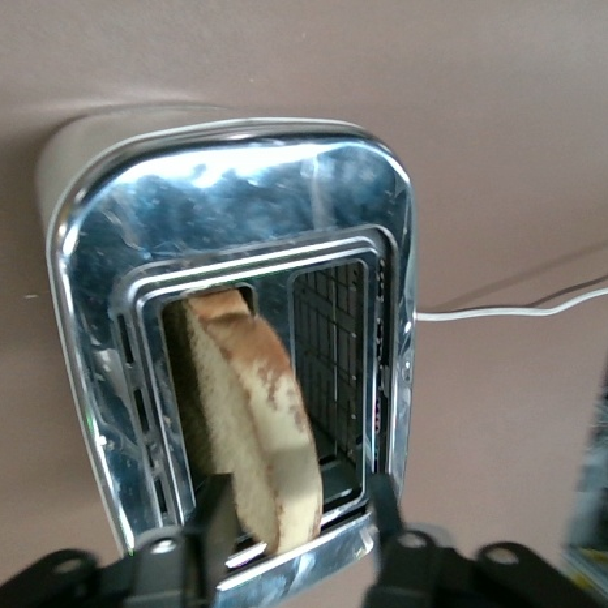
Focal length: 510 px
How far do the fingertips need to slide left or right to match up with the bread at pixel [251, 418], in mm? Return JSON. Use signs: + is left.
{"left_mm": 19}
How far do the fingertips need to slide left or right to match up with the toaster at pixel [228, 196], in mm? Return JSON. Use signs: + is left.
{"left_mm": 26}
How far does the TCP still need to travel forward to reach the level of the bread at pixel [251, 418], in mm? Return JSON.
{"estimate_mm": 18}
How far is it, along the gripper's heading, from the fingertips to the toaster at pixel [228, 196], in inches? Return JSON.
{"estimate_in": 1.0}
